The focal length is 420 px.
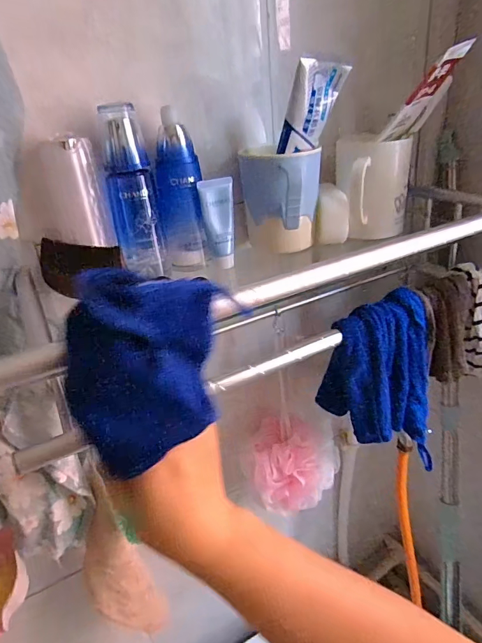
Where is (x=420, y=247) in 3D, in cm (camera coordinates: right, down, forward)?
(16.4, -6.8, 37.9)

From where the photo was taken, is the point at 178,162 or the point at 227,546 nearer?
the point at 227,546

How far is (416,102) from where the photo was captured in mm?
411

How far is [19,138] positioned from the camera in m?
0.349

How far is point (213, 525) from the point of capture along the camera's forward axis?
0.252 meters

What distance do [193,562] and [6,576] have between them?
1.048ft

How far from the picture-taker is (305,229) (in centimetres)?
46.4

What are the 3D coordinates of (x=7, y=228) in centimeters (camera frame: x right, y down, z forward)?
(-20.2, -8.1, 35.8)

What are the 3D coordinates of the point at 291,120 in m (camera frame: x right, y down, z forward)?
(0.048, -0.188, 0.390)

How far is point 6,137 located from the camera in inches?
13.40

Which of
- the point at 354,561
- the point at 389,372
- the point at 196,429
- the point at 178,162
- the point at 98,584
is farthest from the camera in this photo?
the point at 354,561

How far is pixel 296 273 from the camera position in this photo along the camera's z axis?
0.321 m

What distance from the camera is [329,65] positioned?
0.370 meters

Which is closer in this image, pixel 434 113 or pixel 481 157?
pixel 481 157

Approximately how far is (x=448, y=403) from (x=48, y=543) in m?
0.607

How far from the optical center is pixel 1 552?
1.541 ft

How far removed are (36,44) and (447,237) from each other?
1.309 ft

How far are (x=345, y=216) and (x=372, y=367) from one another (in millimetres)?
169

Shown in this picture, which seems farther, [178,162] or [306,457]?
[306,457]

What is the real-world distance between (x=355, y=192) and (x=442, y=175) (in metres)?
0.250

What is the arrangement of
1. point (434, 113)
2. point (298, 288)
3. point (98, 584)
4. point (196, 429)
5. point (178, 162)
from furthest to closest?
point (434, 113) → point (98, 584) → point (178, 162) → point (298, 288) → point (196, 429)

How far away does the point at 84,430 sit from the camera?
0.230 metres

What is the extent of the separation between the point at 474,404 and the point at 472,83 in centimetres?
46.0
